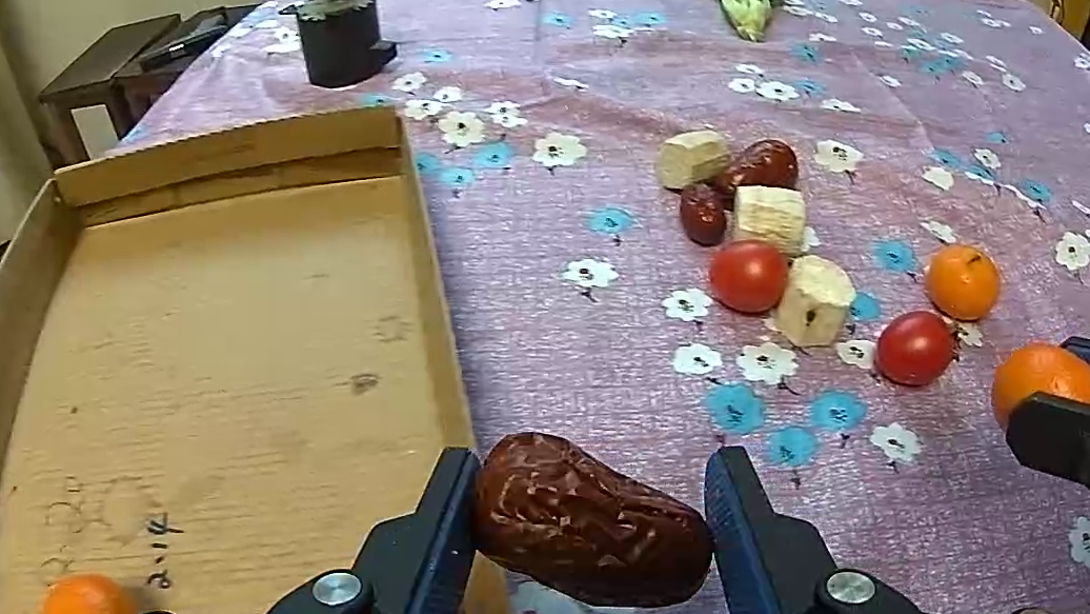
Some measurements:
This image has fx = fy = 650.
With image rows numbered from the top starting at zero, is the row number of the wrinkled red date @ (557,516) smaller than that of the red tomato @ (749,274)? No
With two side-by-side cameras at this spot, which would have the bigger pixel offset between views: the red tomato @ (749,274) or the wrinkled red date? The wrinkled red date
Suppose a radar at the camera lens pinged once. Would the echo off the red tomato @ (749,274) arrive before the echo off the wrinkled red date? No
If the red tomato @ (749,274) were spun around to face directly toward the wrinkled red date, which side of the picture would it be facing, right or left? Left
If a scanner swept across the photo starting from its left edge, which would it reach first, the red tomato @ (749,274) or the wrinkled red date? The wrinkled red date
